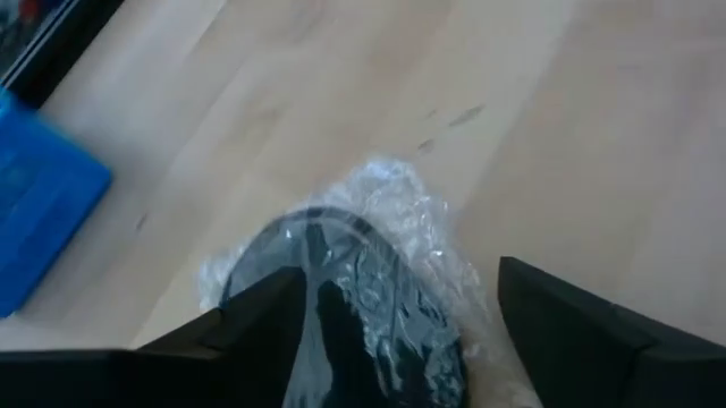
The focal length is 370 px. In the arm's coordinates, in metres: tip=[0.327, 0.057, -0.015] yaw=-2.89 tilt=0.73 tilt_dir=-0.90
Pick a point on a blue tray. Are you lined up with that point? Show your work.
Blue tray: pixel (53, 179)
Where the gripper would land, going straight down: (400, 272)
Offset right in the picture: about -0.167 m
Offset up in the picture: about 0.051 m
Picture right, in the arm's axes = (cos(yaw), sin(yaw)) = (cos(-2.89), sin(-2.89)) = (-0.969, -0.249)
Picture up, in the arm's axes = (-sin(yaw), cos(yaw)) = (0.249, -0.969)
Move = offset right * picture right + offset up * picture up = -0.167 * (-0.969, -0.249) + 0.051 * (0.249, -0.969) = (0.175, -0.008) m
Goal = tip + move = (0.327, 0.057) + (0.175, -0.008) = (0.502, 0.049) m
Length of the move = sqrt(0.175^2 + (-0.008)^2) = 0.175 m
Lined up (within 0.02 m)? 0.175 >= 0.02, so no
